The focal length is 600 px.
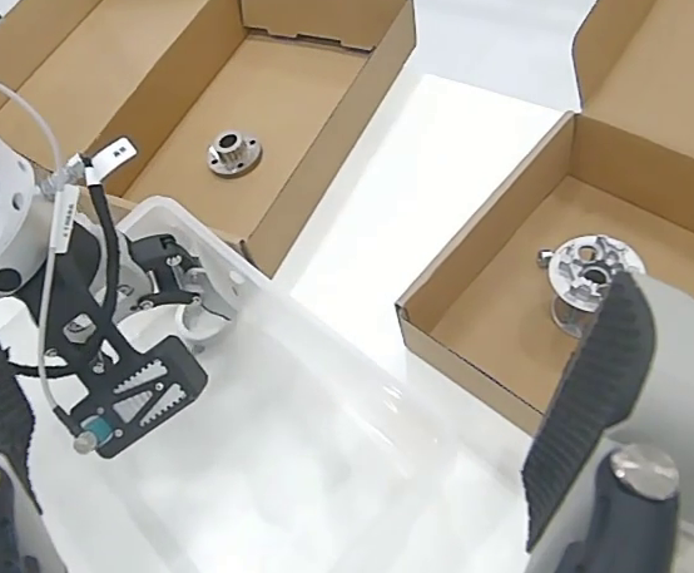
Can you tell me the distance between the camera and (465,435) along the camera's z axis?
1.371ft

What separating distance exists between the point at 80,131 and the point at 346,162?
0.258 m

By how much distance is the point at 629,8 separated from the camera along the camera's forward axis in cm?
42.3

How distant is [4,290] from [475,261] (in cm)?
30.8

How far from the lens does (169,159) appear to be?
599 millimetres

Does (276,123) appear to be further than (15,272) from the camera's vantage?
Yes

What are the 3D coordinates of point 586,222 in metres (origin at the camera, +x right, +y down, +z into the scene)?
(0.181, -0.044, 0.472)

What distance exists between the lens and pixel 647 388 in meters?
0.082

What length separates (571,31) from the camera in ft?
4.202

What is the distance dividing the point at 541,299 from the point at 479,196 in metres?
0.107

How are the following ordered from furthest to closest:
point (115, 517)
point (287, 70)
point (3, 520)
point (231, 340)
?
point (287, 70), point (231, 340), point (115, 517), point (3, 520)

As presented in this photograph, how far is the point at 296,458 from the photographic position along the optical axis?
1.424 feet

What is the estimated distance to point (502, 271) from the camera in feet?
1.528

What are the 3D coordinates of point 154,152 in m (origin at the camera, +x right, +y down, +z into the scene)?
(-0.203, -0.131, 0.608)

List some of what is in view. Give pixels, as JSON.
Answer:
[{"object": "clear bin", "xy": [337, 346]}]

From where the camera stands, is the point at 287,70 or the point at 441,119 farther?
the point at 287,70

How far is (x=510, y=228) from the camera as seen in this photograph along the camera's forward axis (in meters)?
0.468

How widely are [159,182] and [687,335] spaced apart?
562 mm
